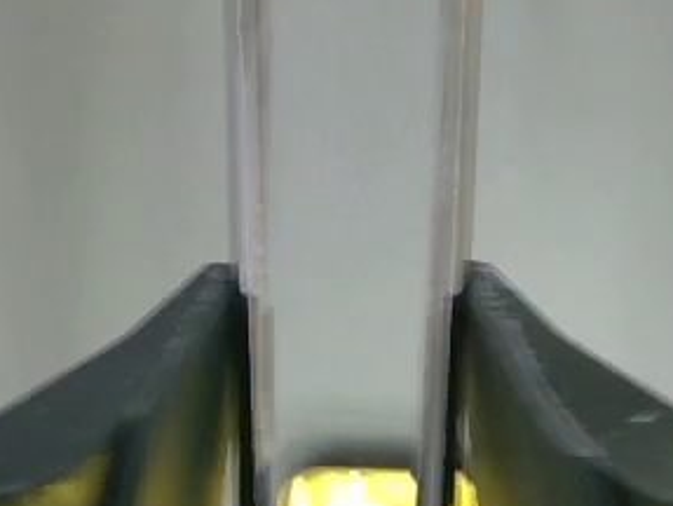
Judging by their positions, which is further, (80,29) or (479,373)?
(80,29)

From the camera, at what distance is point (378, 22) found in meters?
0.286

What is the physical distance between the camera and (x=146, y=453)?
0.079 meters

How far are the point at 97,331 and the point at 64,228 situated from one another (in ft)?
0.122

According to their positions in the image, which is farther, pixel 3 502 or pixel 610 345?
pixel 610 345

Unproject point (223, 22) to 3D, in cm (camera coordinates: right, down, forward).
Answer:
(-3.6, -7.4, 28.8)

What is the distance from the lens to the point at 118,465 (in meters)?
0.074

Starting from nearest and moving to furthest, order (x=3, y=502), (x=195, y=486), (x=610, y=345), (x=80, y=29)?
1. (x=3, y=502)
2. (x=195, y=486)
3. (x=80, y=29)
4. (x=610, y=345)

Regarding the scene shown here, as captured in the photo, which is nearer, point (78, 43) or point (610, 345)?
point (78, 43)

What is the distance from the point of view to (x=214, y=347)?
113mm

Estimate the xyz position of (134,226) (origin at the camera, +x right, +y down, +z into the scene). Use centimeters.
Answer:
(-6.7, -0.9, 30.7)

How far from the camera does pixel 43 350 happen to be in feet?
1.048

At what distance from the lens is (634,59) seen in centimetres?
28.6

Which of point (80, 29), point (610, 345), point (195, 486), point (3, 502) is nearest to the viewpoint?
point (3, 502)

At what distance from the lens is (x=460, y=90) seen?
29.1 centimetres

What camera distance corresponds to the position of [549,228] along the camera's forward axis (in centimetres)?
30.2

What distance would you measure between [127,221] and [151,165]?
2.1 cm

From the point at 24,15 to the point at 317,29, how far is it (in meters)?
0.095

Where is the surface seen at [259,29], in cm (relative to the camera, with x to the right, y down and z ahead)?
(-2.5, -7.2, 28.8)

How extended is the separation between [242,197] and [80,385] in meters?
0.210

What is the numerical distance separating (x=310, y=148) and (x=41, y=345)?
0.116 meters

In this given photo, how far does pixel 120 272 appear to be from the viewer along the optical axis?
1.021 ft

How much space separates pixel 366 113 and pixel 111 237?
95 millimetres
